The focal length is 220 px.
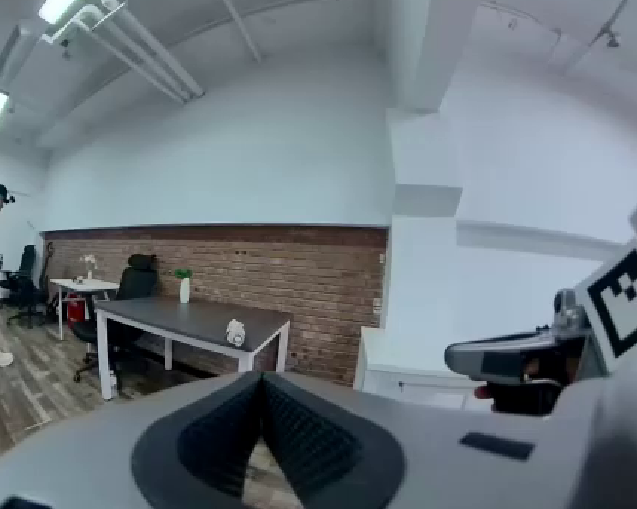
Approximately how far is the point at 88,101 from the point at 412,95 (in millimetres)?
3684

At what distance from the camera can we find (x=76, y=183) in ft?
6.555

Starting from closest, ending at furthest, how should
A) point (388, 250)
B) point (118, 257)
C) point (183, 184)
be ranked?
1. point (388, 250)
2. point (183, 184)
3. point (118, 257)

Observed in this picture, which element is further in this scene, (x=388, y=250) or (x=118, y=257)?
(x=118, y=257)

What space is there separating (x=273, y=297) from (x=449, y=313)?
1222mm

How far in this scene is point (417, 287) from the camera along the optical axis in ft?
4.655

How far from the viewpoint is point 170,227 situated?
1864mm

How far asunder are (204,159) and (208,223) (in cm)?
60.8

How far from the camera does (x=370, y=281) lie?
64.61 inches

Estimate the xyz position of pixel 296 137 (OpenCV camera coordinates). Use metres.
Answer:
(-0.140, -0.912, 1.645)

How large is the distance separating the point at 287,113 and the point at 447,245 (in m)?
1.529

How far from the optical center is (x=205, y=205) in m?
1.684

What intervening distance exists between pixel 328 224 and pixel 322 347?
907mm

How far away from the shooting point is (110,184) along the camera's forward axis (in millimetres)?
1875

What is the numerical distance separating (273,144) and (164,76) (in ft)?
4.348

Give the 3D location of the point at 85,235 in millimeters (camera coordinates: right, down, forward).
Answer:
(-3179, -311, 2052)

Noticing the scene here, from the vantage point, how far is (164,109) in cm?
185.6

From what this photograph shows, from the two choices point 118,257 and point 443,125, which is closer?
point 443,125

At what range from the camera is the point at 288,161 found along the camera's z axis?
5.364 ft

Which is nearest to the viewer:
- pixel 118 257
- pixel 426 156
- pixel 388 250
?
pixel 426 156

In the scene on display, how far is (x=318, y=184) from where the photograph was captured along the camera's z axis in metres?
1.595

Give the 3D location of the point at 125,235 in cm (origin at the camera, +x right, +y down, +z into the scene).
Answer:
(-215.9, -24.5, 194.0)

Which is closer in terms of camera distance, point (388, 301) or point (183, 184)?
point (388, 301)
